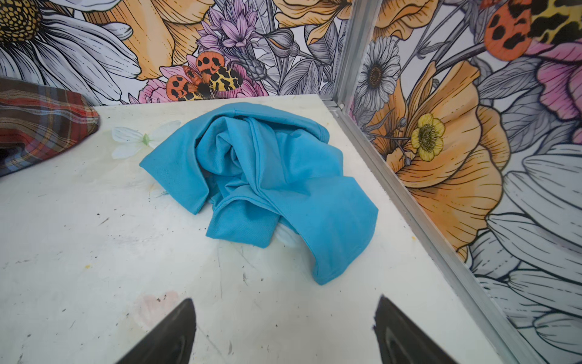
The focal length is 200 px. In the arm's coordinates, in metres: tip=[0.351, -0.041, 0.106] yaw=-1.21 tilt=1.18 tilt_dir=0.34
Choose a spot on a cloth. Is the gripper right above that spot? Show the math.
Cloth: pixel (261, 176)
Going straight down, the gripper lands at: (277, 341)
Offset right in the picture ~ -0.019 m
Offset up in the picture ~ 0.115 m
Picture right, in the arm's axes = (cos(yaw), sin(yaw)) = (cos(-1.21), sin(-1.21)) = (0.353, -0.936)
Picture up, in the arm's axes = (-sin(yaw), cos(yaw)) = (0.936, 0.353)
Move = offset right * picture right + offset up * picture up = -0.019 * (0.353, -0.936) + 0.115 * (0.936, 0.353) = (0.101, 0.058) m
Goal = tip + move = (0.351, -0.041) + (0.101, 0.058) = (0.452, 0.017) m
Length of the move = sqrt(0.101**2 + 0.058**2) = 0.116 m
Lined up (within 0.02 m)? 0.116 >= 0.02, so no
